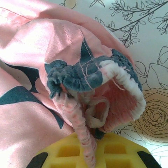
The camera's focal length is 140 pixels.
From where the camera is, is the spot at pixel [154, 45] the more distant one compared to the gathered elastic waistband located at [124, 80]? Yes.
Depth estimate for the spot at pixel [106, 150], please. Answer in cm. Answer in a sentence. The estimated depth of the spot at pixel [106, 150] from the camera is 7.0 cm.
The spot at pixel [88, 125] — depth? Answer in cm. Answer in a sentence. The camera sees the spot at pixel [88, 125] at a depth of 7.1 cm.
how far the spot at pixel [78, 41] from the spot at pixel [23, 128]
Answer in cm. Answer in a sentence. The 3D distance between the spot at pixel [78, 41] and the spot at pixel [23, 128] comes to 6.6 cm.
